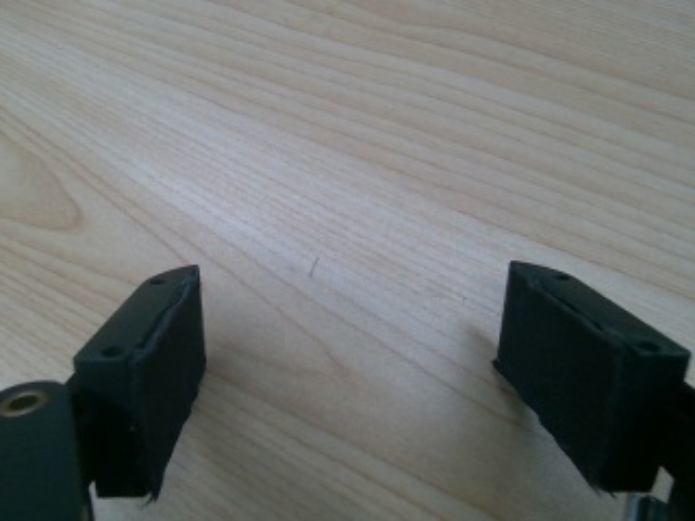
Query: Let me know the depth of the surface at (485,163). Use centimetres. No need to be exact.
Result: 14 cm
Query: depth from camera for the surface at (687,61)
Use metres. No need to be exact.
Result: 0.17 m
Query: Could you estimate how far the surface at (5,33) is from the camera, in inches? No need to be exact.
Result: 6 in
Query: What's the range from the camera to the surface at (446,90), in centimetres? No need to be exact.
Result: 15 cm
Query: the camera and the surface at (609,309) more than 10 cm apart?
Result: no
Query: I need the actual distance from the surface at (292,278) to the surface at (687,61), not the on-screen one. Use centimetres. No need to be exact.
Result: 15 cm
